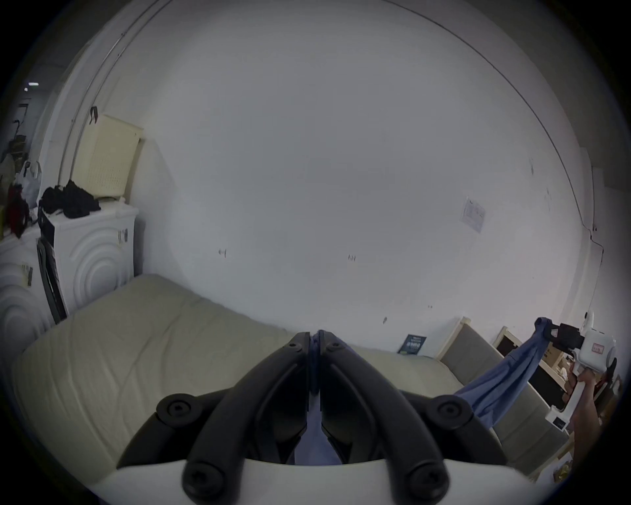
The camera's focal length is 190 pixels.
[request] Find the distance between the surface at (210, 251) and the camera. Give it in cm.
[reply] 90.7 centimetres
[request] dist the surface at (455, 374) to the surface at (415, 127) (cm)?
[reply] 149.2 centimetres
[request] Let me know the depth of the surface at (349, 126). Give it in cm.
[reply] 77.6 centimetres
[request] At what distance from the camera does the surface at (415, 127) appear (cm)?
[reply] 76.8 centimetres
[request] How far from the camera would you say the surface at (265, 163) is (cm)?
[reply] 81.7 centimetres
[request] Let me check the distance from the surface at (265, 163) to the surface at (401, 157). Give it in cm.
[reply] 68.2 centimetres
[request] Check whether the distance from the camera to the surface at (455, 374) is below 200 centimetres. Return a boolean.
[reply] True
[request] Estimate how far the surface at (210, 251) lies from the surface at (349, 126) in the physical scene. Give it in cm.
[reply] 96.9 centimetres
